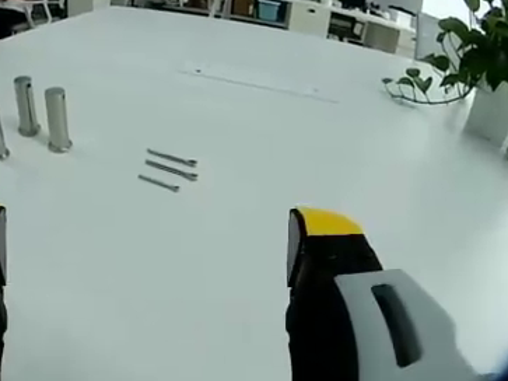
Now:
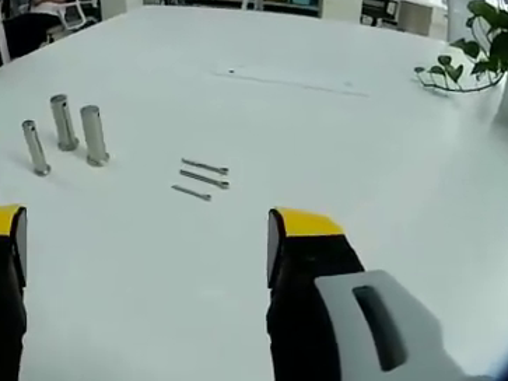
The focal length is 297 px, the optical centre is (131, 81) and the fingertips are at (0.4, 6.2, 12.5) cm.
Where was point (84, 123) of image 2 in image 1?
[48, 107]
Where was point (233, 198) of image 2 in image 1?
[202, 190]
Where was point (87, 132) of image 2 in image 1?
[50, 117]
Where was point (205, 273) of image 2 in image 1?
[176, 266]
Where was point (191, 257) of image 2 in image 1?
[160, 248]
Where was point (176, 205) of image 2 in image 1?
[143, 194]
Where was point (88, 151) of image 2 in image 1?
[50, 138]
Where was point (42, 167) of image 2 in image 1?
[1, 151]
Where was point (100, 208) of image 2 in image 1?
[62, 194]
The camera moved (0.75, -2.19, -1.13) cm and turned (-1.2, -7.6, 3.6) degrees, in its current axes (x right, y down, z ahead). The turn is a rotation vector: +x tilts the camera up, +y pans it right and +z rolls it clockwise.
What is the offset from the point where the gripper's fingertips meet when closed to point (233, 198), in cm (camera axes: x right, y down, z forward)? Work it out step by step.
In image 1: (202, 190)
Lens distortion: too large to triangulate
Depth by eye ≈ 24.8 cm
Right of the camera ≈ 9.4 cm
Down from the camera ≈ 10.8 cm
Offset = (right, down, depth) - fingertips = (9.4, 10.8, 24.8) - (0.4, 6.2, 12.5) = (9.0, 4.6, 12.3) cm
Between the fingers? no
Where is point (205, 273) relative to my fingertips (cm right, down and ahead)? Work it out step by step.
In image 1: (176, 266)
Lens distortion: too large to triangulate
Depth by eye ≈ 18.0 cm
Right of the camera ≈ 5.4 cm
Down from the camera ≈ 14.1 cm
Offset = (right, down, depth) - fingertips = (5.4, 14.1, 18.0) - (0.4, 6.2, 12.5) = (5.0, 7.9, 5.5) cm
Between the fingers? no
